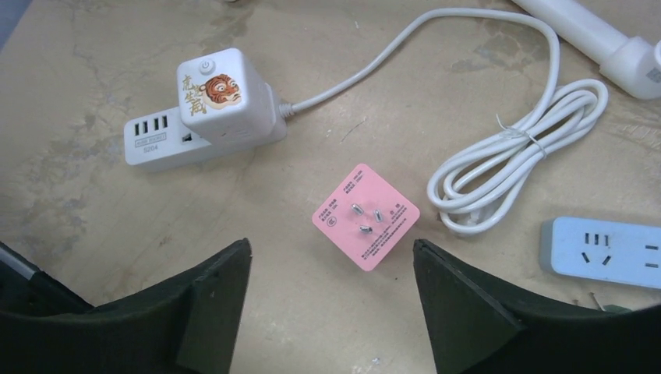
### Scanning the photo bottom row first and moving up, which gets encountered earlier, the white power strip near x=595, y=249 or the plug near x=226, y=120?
the white power strip

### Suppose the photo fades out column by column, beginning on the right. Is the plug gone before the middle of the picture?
no

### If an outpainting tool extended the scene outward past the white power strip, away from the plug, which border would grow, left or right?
right

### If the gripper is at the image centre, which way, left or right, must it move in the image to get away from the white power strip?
left

